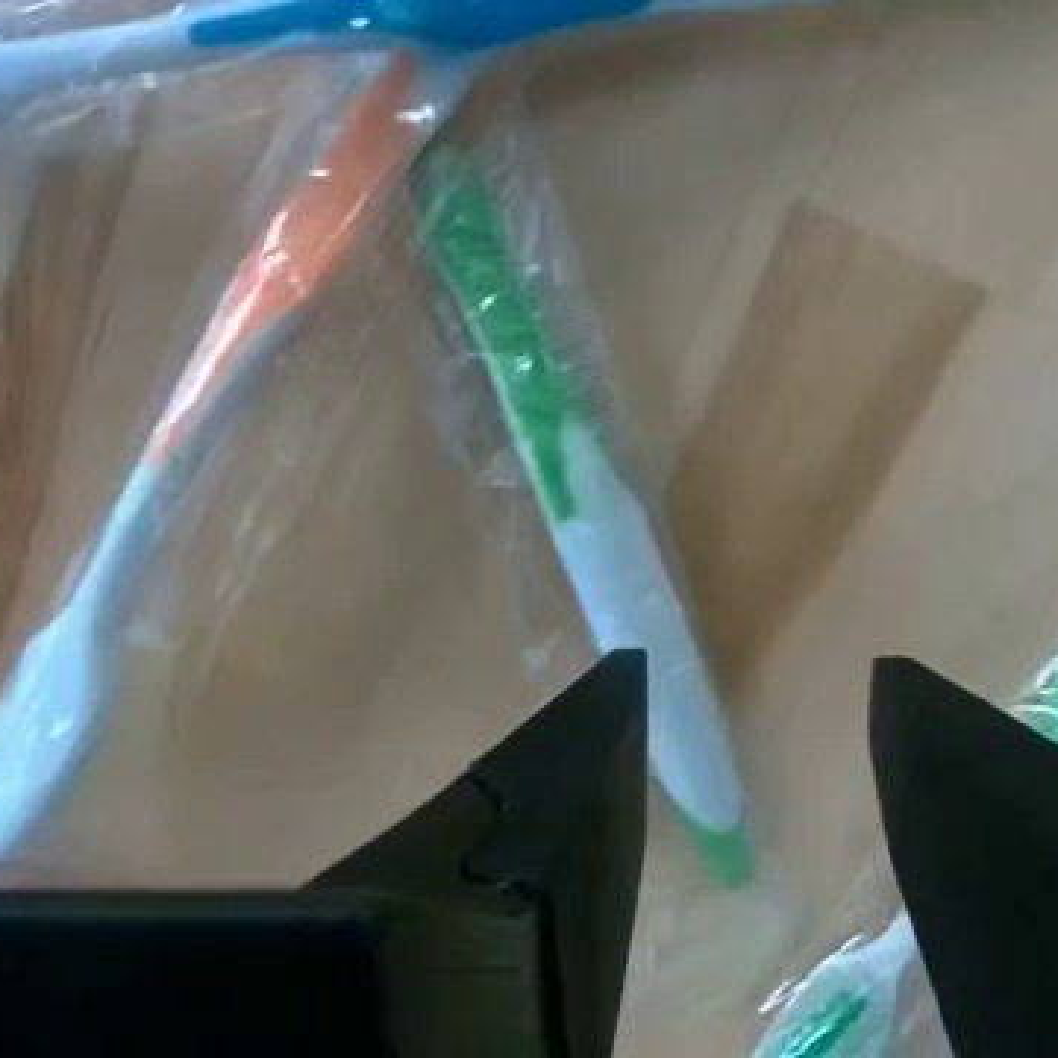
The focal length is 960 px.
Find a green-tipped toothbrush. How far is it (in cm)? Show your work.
Position in the image: (624, 589)
Opposite edges: (438, 148), (748, 876)
Size in pixels = √((748 − 438)² + (876 − 148)²) = 791 px
Physical size ≈ 11.2 cm
Depth = focal length × physical size / size in pixels = 960 × 11.2 / 791 = 13.6 cm
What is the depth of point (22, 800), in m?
0.125
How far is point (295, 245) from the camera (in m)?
0.123
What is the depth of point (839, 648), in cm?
14.3
